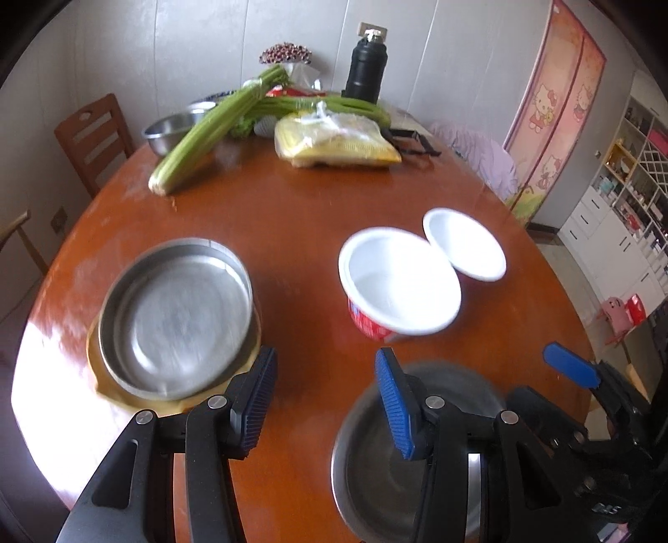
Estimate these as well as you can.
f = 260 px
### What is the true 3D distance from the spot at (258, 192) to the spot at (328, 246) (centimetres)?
14.3 cm

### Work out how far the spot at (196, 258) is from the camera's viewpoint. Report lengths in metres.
0.212 m

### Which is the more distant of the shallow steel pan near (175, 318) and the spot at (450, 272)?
the spot at (450, 272)

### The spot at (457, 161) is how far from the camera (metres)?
0.570 m

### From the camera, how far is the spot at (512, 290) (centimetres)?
29.7 cm

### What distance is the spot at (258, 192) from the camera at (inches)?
13.5 in

